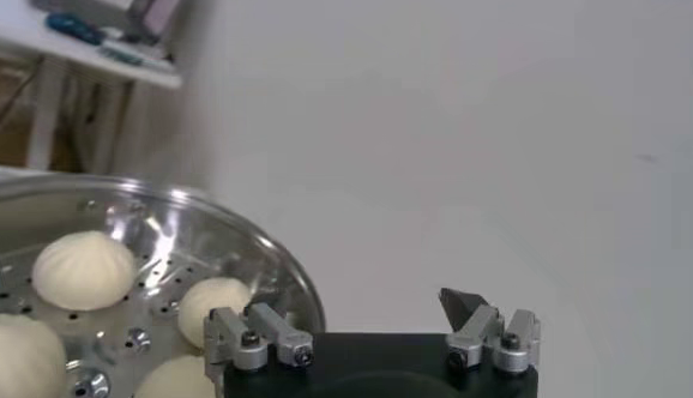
### Using depth, how far is the spot at (606, 204) from the spot at (233, 252)? I need it in m. Digits only.
0.372

### How far apart are the spot at (239, 203) and the spot at (48, 103) in real space, point to point? I need it in m. Digits only.
0.552

### Would you say the spot at (239, 203) is behind the spot at (233, 252), depth-wise, from the camera's view? True or false?
True

### Find the distance between the spot at (480, 361) and the spot at (656, 390). I need it in m. Digits only.
0.276

### the camera and the spot at (480, 361) less than 0.07 m apart? True or false?
False

### Which is nearer to us in this shot, the spot at (606, 204) or the spot at (48, 103)?
spot at (606, 204)

### Checking: how far is the spot at (168, 337) from my camera right now? I need it in m. Digits only.
0.345

### How far back from the lens is the spot at (656, 390)? I need it in m. Digits only.
0.315

